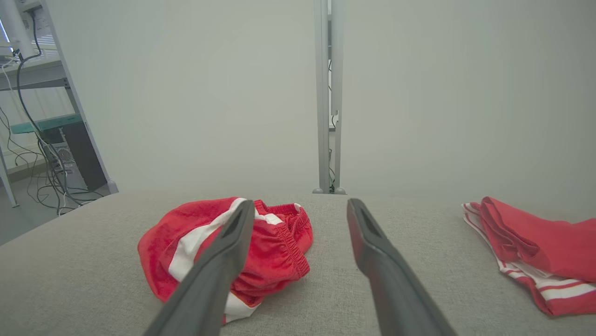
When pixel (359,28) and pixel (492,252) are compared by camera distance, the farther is pixel (359,28).
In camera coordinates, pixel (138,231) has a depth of thirty-seven centimetres.
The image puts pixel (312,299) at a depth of twenty-four centimetres.
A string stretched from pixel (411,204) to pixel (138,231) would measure forty-eight centimetres.
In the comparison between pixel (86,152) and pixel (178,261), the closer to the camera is pixel (178,261).
